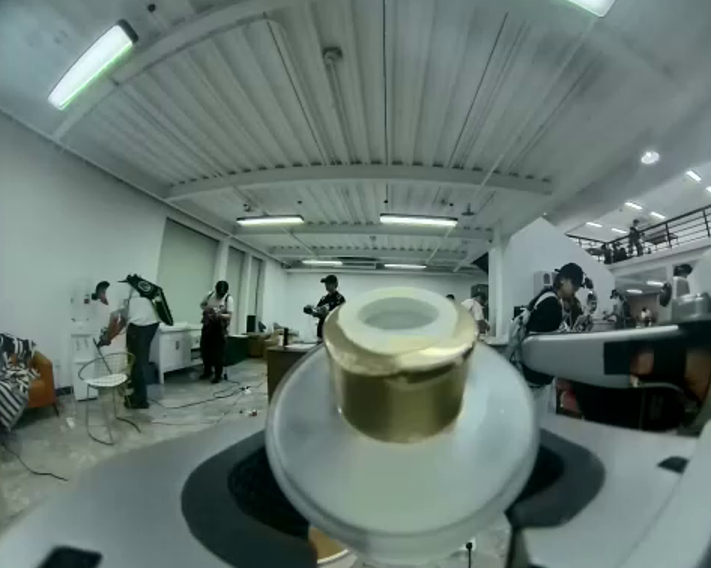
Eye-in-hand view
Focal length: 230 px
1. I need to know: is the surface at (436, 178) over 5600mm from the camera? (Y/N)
N
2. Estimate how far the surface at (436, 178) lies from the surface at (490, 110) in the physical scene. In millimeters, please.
Best guess: 947mm.
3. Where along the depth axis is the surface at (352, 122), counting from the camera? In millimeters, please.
It's 1862mm away.
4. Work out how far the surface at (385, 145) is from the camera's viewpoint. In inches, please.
Roughly 84in.
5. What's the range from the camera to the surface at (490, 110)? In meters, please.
Looks like 1.44m.
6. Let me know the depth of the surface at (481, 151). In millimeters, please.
1949mm or so.
